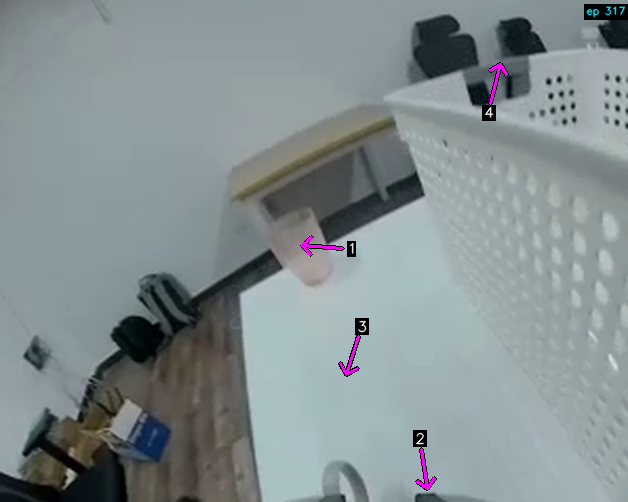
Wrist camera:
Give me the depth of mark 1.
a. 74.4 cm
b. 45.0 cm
b
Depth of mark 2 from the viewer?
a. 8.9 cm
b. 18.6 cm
b
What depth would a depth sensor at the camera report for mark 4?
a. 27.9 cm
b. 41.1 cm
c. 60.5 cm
a
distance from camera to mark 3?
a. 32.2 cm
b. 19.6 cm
a
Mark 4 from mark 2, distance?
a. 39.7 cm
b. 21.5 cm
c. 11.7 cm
a
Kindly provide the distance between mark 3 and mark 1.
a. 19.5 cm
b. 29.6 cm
a
